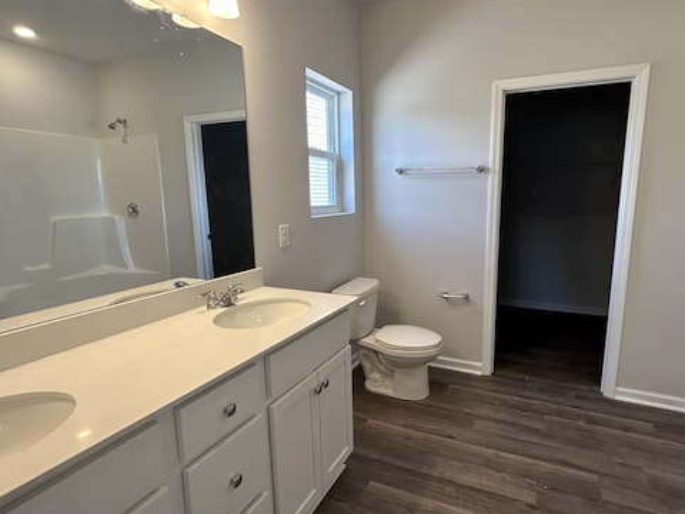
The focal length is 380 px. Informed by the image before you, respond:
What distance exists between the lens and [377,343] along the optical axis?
2.36 m

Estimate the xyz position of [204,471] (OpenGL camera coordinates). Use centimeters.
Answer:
(-34, -55, -102)

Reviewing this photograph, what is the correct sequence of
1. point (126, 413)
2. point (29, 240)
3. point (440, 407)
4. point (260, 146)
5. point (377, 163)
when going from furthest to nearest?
1. point (377, 163)
2. point (440, 407)
3. point (260, 146)
4. point (29, 240)
5. point (126, 413)

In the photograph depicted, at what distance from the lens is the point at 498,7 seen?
2.22m

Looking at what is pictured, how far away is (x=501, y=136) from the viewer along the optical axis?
2.33m

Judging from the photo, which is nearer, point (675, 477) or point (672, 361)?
point (675, 477)

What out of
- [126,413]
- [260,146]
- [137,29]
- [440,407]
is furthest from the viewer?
[440,407]

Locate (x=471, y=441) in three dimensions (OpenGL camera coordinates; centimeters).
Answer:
(70, -99, -193)

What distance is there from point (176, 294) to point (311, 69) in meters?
1.48

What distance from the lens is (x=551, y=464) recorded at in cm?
172

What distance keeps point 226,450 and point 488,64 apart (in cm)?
246

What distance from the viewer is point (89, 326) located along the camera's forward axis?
4.20 feet

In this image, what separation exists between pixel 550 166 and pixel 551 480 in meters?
3.11

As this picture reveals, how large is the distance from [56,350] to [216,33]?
51.9 inches

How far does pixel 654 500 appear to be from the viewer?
1.47 metres

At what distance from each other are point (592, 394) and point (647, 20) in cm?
222

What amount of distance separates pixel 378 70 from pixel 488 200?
1.21 meters

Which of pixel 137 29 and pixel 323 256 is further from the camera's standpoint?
pixel 323 256

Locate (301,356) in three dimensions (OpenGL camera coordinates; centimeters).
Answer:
(-13, -35, -137)

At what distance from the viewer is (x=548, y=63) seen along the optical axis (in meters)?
2.13

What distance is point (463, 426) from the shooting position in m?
2.07

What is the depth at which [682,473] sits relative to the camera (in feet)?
5.23

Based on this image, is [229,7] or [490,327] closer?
[229,7]
